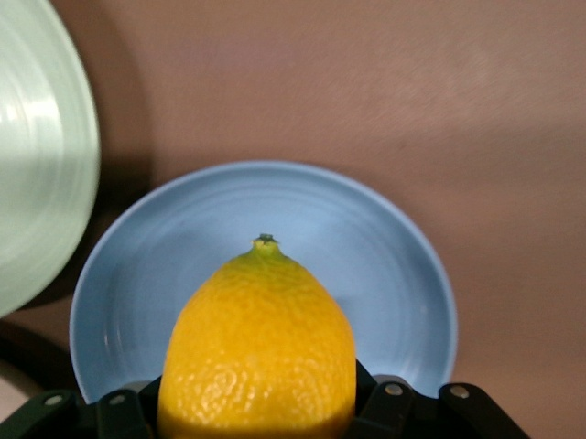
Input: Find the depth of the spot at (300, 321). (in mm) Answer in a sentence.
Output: From where the picture was taken, the spot at (300, 321) is about 94 mm away.
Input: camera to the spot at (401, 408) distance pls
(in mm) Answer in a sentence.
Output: The depth at the spot at (401, 408) is 96 mm.
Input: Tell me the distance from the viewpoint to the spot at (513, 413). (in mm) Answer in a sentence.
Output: Along the camera's viewing axis, the spot at (513, 413) is 227 mm out.
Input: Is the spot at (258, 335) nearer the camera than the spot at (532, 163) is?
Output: yes
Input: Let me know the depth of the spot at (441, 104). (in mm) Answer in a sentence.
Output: The spot at (441, 104) appears at a camera distance of 179 mm.
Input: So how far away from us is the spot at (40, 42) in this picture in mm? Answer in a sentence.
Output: The distance between the lens and the spot at (40, 42) is 153 mm.
